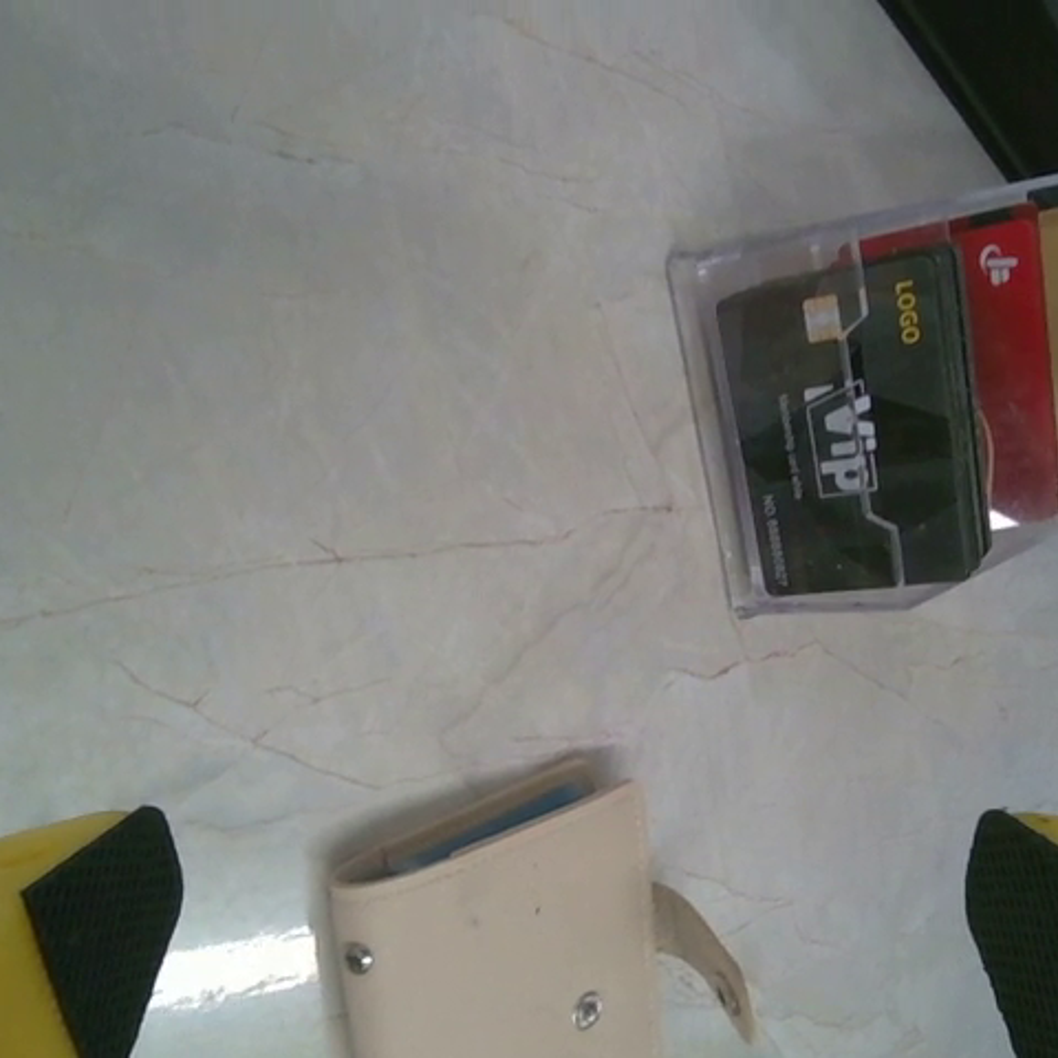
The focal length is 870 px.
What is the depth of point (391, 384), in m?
0.185
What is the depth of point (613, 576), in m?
0.227
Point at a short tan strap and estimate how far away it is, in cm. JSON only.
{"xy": [688, 937], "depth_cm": 22.6}
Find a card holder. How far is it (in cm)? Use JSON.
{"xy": [505, 948], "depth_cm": 19.3}
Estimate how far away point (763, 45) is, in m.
0.253
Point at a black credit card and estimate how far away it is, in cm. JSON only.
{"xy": [865, 457], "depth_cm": 22.4}
